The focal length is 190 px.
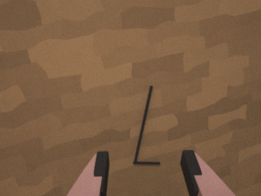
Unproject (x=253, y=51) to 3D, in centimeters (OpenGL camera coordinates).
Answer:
(13.4, 5.1, -20.5)

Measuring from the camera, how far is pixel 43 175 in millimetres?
175

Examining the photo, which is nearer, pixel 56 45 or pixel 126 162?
pixel 56 45

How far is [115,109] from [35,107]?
0.227 ft

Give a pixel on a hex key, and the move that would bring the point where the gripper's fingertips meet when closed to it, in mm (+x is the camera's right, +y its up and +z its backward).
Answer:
[141,132], offset (1, 4, -64)

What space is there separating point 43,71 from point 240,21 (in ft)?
0.639

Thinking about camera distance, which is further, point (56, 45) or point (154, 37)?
point (154, 37)

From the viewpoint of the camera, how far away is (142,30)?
0.549ft

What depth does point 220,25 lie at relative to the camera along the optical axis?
186 mm

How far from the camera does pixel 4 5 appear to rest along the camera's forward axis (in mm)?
136

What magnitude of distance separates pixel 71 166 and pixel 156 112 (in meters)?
0.099

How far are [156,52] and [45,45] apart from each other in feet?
0.315

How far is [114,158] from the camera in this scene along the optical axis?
190 mm

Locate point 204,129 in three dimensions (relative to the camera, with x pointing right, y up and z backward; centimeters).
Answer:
(8.4, -3.6, -21.3)

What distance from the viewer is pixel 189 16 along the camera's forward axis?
0.176m

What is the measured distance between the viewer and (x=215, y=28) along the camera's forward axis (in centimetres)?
18.6

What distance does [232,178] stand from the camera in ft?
0.801

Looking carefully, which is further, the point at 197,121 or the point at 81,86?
the point at 197,121
